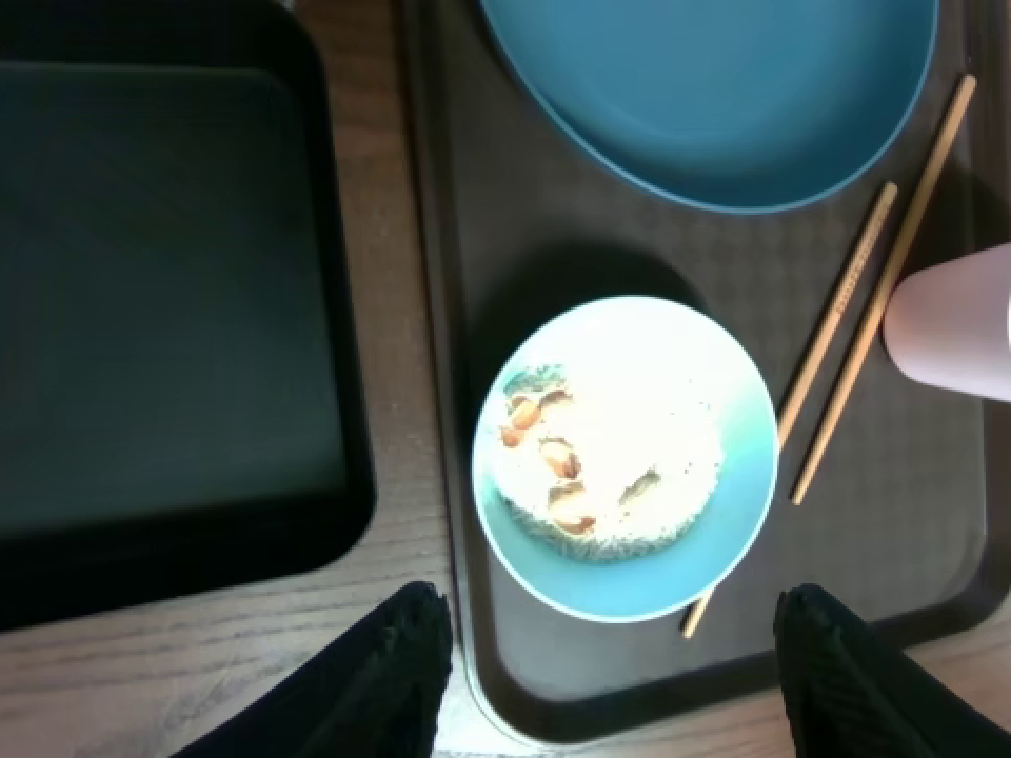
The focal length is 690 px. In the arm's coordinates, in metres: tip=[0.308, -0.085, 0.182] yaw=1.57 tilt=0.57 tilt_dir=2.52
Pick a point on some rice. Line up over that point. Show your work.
Rice: pixel (607, 460)
Going straight down, the gripper lands at: (438, 463)
Error right in the image ≈ 0.066 m
Error up in the image ≈ 0.001 m
Image right, in the arm's axes = (cos(yaw), sin(yaw)) = (cos(1.57), sin(1.57)) = (0.001, 1.000)
Image up, in the arm's axes = (-sin(yaw), cos(yaw)) = (-1.000, 0.001)
Move = error right × image right + error up × image up = 0.066 × (0.001, 1.000) + 0.001 × (-1.000, 0.001) = (-0.001, 0.066) m
Target = tip + move = (0.308, -0.085) + (-0.001, 0.066) = (0.307, -0.019) m
Length of the move = √((-0.001)² + 0.066²) = 0.066 m
Already lined up (within 0.02 m)? 0.066 ≥ 0.02, so no
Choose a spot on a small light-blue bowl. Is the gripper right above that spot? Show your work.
Small light-blue bowl: pixel (626, 333)
Going straight down, the gripper lands at: (438, 463)
Error right in the image ≈ 0.067 m
Error up in the image ≈ 0.052 m
Image right, in the arm's axes = (cos(yaw), sin(yaw)) = (cos(1.57), sin(1.57)) = (0.001, 1.000)
Image up, in the arm's axes = (-sin(yaw), cos(yaw)) = (-1.000, 0.001)
Move = error right × image right + error up × image up = 0.067 × (0.001, 1.000) + 0.052 × (-1.000, 0.001) = (-0.052, 0.067) m
Target = tip + move = (0.308, -0.085) + (-0.052, 0.067) = (0.256, -0.018) m
Length of the move = √((-0.052)² + 0.067²) = 0.085 m
Lined up (within 0.02 m)? 0.085 ≥ 0.02, so no
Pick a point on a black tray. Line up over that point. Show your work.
Black tray: pixel (550, 238)
Going straight down, the gripper lands at: (438, 463)
Error right in the image ≈ 0.044 m
Error up in the image ≈ 0.092 m
Image right, in the arm's axes = (cos(yaw), sin(yaw)) = (cos(1.57), sin(1.57)) = (0.001, 1.000)
Image up, in the arm's axes = (-sin(yaw), cos(yaw)) = (-1.000, 0.001)
Move = error right × image right + error up × image up = 0.044 × (0.001, 1.000) + 0.092 × (-1.000, 0.001) = (-0.092, 0.044) m
Target = tip + move = (0.308, -0.085) + (-0.092, 0.044) = (0.216, -0.041) m
Length of the move = √((-0.092)² + 0.044²) = 0.102 m
Already lined up (within 0.02 m)? 0.102 ≥ 0.02, so no
